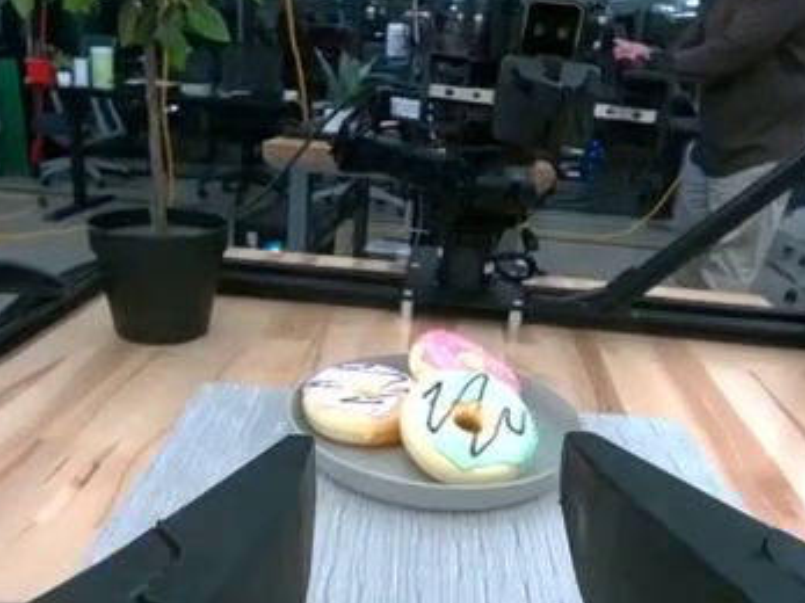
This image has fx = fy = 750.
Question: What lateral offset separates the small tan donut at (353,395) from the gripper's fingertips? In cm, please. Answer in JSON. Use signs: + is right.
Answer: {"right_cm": -2.6}

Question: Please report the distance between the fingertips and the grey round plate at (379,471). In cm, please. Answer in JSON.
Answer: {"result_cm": 32.1}

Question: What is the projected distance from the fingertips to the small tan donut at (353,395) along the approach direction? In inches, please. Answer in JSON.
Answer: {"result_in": 14.0}

